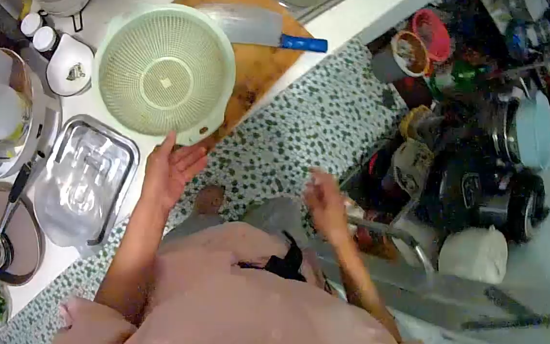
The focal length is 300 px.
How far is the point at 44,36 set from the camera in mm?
433

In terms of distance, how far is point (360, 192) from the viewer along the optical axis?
4.963ft

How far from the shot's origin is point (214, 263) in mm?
396

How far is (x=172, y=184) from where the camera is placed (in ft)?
1.493

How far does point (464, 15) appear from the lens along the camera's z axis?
135.1cm

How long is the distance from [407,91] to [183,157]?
61.57 inches

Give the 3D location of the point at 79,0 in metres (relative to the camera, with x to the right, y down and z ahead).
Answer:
(-0.421, -0.357, 0.460)

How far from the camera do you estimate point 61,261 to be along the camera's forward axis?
0.534 metres

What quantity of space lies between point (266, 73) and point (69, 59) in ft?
1.514

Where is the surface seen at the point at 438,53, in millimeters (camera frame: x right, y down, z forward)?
(993, -676, 1487)

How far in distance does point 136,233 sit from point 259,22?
50.2 centimetres

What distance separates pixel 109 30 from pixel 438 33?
1.703 m

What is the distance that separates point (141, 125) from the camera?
570 millimetres

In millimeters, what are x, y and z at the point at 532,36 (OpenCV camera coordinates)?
(1588, -747, 1151)

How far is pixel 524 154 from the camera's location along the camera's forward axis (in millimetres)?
749

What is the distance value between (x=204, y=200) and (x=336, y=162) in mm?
709

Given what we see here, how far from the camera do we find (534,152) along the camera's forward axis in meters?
0.710
